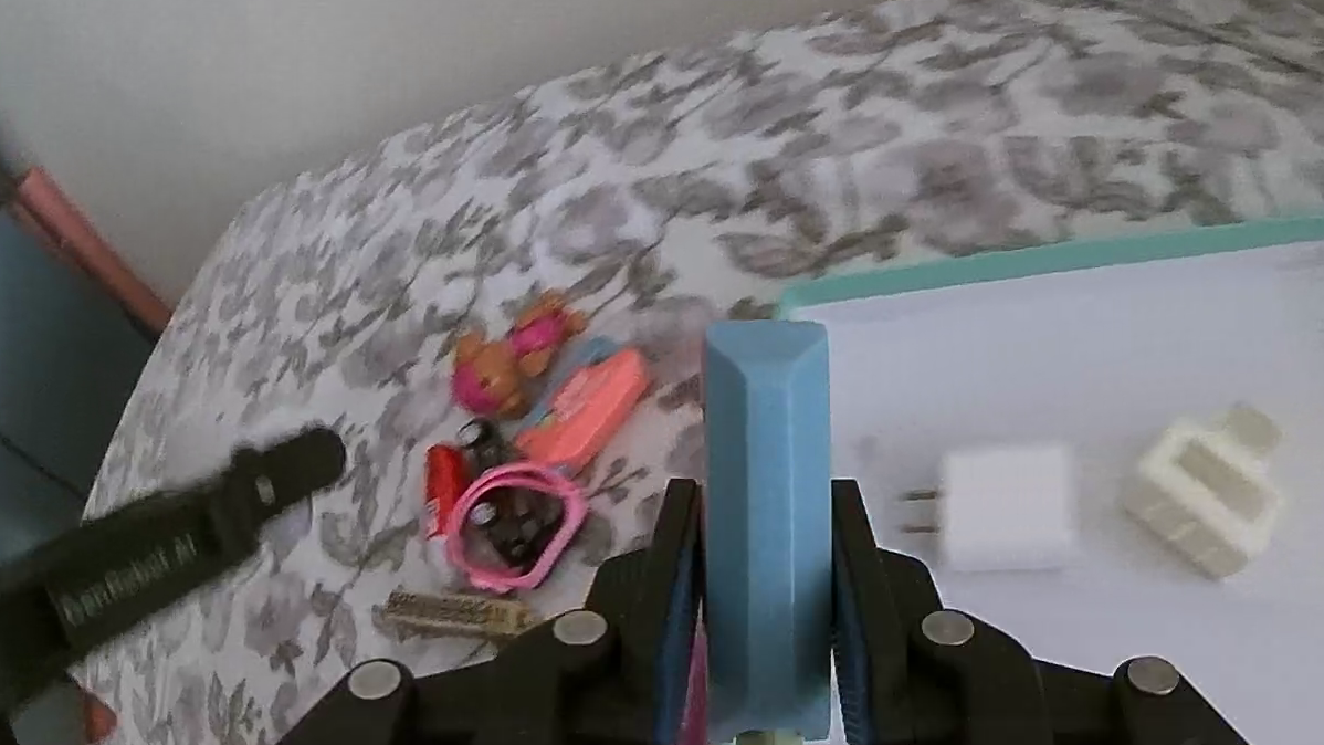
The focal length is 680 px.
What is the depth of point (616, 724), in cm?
6.5
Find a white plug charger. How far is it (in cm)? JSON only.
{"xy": [1002, 510], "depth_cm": 19.9}
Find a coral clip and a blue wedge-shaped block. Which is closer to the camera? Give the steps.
Coral clip: at (594, 410), depth ~ 29.4 cm
Blue wedge-shaped block: at (770, 515), depth ~ 9.2 cm
Comparison: 9.2 < 29.4
Closer to the camera: blue wedge-shaped block
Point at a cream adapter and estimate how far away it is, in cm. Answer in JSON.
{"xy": [1200, 499], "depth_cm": 17.1}
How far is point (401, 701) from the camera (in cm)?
6.0
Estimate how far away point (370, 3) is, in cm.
53.6
